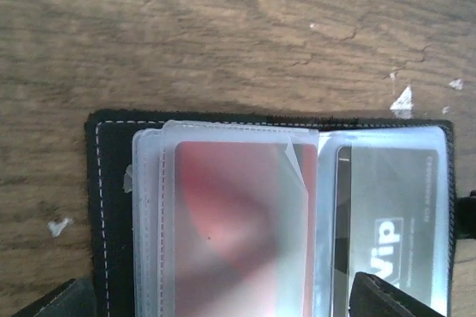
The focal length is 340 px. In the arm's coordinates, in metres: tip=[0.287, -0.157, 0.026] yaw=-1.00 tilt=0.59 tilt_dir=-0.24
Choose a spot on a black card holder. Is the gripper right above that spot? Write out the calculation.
Black card holder: pixel (111, 129)
Spot straight below the gripper: (213, 288)
Offset right in the image ≈ -0.028 m
Offset up in the image ≈ 0.048 m
Image right, in the arm's axes = (cos(yaw), sin(yaw)) = (cos(-1.00), sin(-1.00)) = (0.540, -0.841)
Image up, in the arm's axes = (-sin(yaw), cos(yaw)) = (0.841, 0.540)
Move = offset right * image right + offset up * image up = -0.028 * (0.540, -0.841) + 0.048 * (0.841, 0.540) = (0.025, 0.049) m
Target = tip + move = (0.287, -0.157) + (0.025, 0.049) = (0.312, -0.108) m
Distance to move = sqrt(0.025^2 + 0.049^2) = 0.055 m
Lined up (within 0.02 m)? 0.055 >= 0.02, so no
